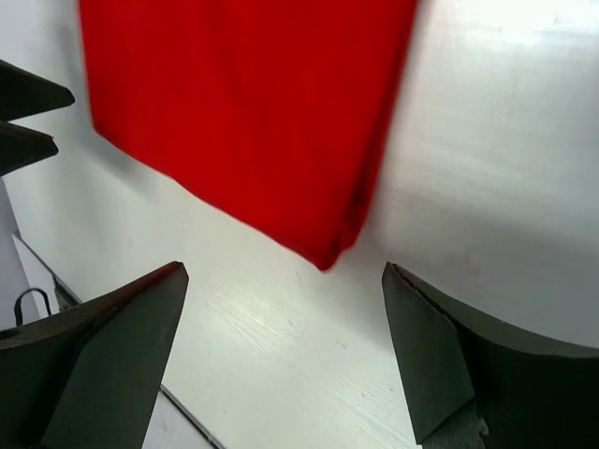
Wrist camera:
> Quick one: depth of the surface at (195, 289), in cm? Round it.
33 cm
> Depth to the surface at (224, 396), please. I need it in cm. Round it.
37 cm
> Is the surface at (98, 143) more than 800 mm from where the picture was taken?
No
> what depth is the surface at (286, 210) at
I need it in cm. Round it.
20 cm
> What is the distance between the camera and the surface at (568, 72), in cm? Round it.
12 cm
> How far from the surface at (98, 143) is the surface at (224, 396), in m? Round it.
0.28 m
